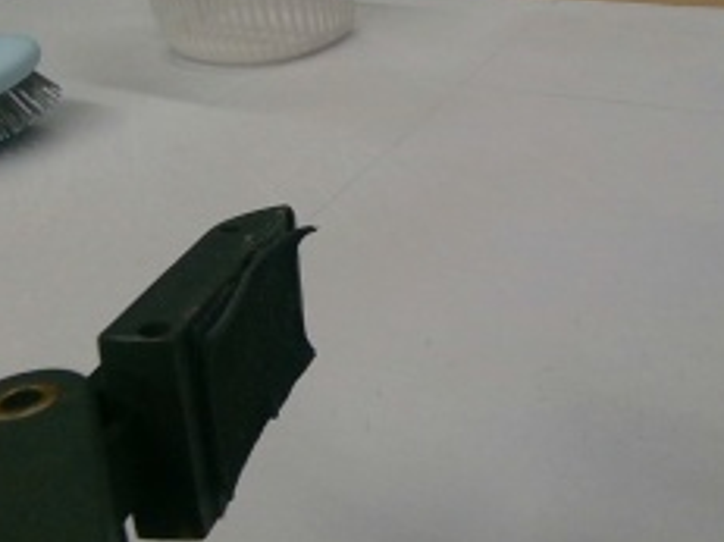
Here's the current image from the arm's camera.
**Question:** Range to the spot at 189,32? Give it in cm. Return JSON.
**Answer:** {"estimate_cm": 41.3}

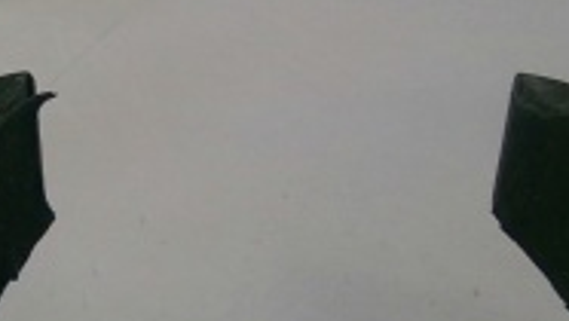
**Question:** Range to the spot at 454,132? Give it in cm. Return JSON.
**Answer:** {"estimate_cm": 23.4}

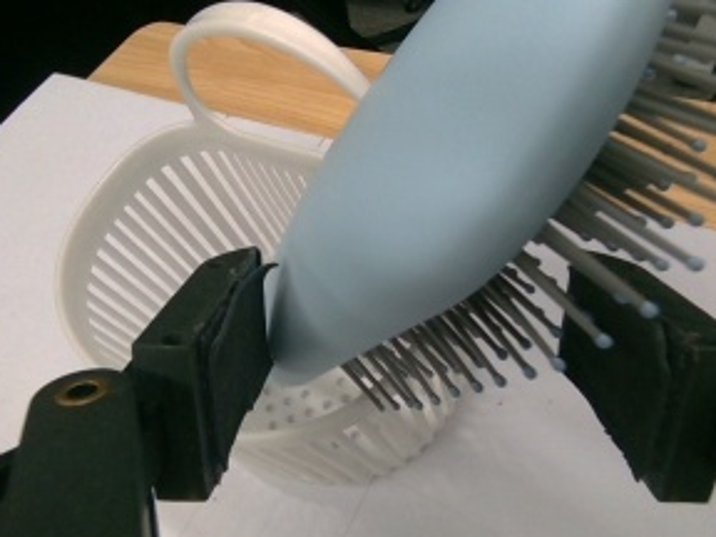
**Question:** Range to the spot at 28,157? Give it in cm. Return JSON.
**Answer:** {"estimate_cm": 39.3}

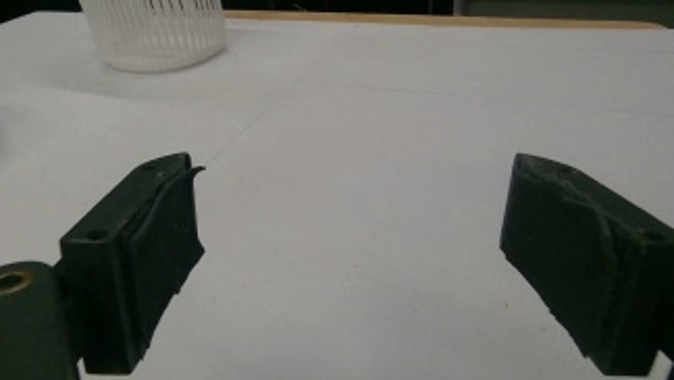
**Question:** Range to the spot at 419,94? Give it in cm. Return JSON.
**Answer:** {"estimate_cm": 32.0}

